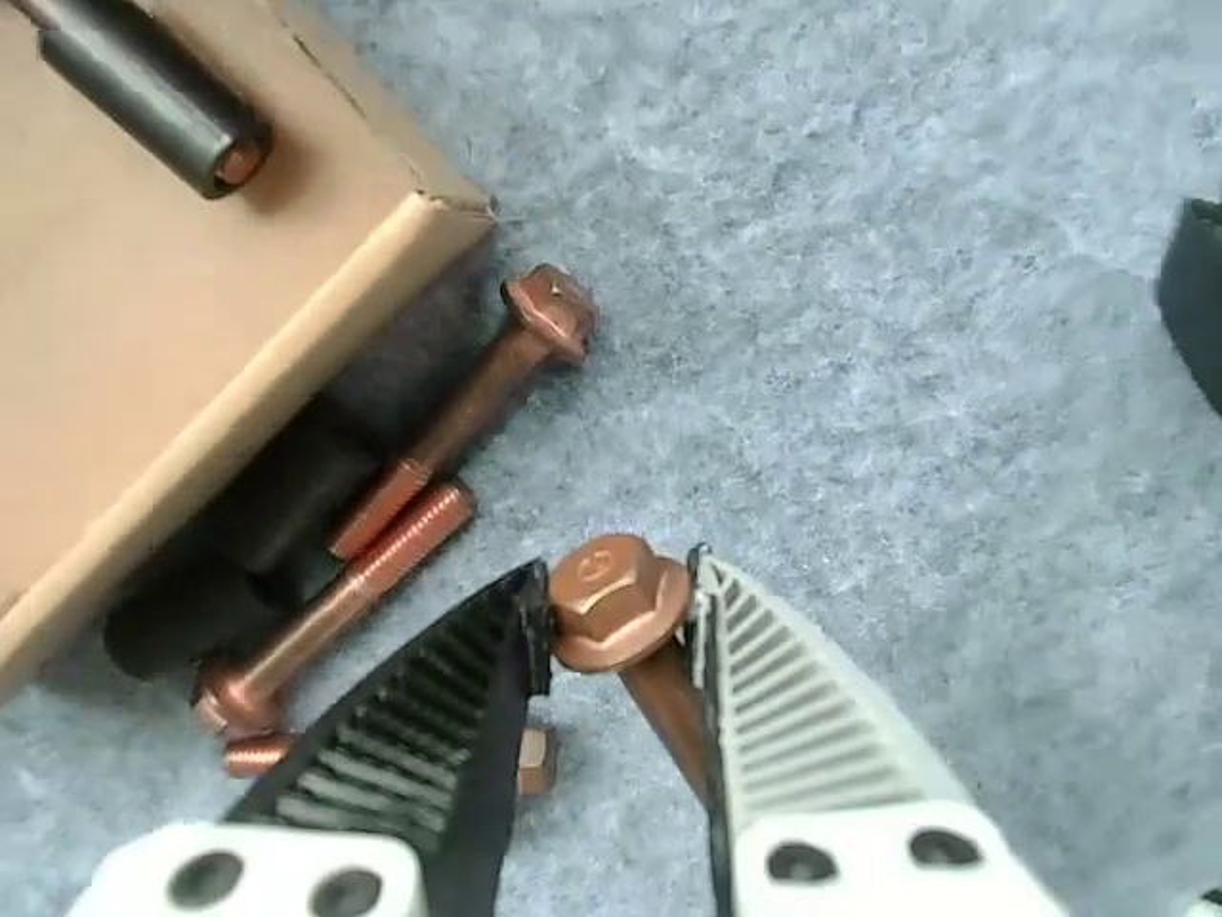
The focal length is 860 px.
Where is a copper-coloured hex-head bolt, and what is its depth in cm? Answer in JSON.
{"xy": [235, 702], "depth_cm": 17.9}
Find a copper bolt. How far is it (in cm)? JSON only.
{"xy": [621, 597], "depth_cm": 12.0}
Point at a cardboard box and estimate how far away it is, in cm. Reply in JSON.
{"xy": [172, 323], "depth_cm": 17.0}
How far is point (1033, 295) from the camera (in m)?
0.167
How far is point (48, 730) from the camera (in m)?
0.198
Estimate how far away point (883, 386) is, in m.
0.172
